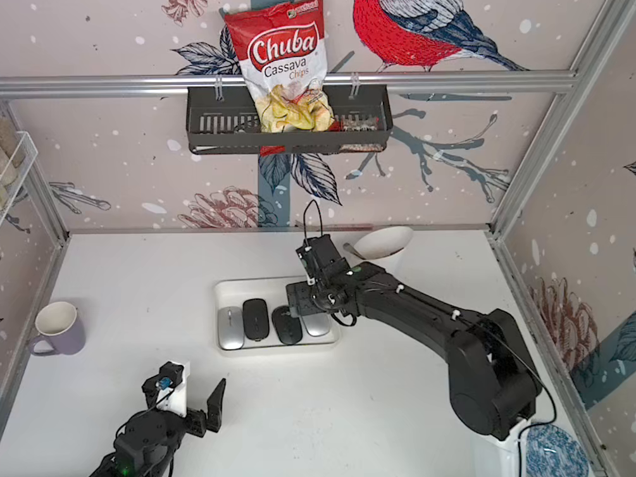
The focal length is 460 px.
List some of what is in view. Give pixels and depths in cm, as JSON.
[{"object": "red Chuba chips bag", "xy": [290, 95], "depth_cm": 86.7}, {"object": "black hanging wire basket", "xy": [221, 120], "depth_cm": 95.0}]
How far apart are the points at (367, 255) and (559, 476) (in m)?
0.544
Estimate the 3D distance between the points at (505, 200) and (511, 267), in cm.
17.7
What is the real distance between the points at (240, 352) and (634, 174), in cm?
80.5
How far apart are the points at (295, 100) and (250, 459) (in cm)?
68.0
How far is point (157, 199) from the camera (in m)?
1.205
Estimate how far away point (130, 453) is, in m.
0.618
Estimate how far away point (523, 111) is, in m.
1.044
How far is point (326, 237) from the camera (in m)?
0.777
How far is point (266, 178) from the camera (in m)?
1.174
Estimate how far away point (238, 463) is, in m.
0.848
